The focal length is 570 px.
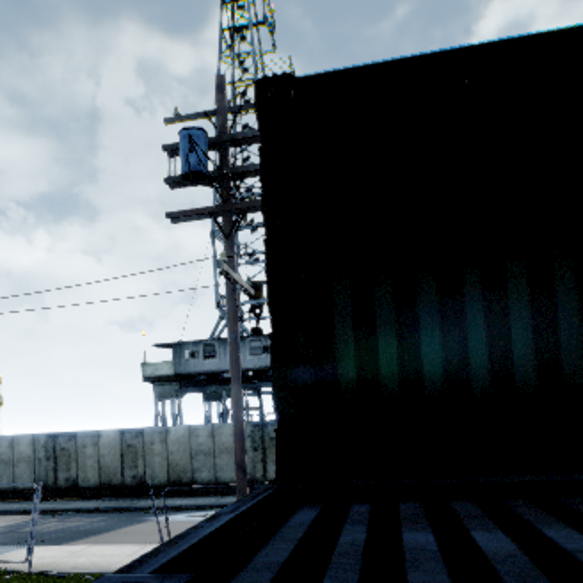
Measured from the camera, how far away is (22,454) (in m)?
28.0

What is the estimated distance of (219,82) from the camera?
37.0ft

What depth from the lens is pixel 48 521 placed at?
71.0ft

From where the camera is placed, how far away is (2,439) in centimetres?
2833

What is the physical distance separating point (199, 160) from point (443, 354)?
23.5 feet

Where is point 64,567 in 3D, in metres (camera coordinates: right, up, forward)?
(-5.76, -6.99, 13.21)

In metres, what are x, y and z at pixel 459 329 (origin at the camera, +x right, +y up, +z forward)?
(1.16, -0.29, 4.02)

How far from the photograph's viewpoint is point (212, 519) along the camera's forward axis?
2458 mm

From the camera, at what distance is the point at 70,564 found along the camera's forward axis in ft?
44.5

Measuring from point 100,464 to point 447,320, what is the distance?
26.9 m

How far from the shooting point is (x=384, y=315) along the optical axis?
412 centimetres

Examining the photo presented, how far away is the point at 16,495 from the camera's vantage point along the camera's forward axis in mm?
27524

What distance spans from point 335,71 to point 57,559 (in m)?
14.7

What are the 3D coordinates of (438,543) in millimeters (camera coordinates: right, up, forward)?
(615, -1058, 2286)

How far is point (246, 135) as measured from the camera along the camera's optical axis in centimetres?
1089
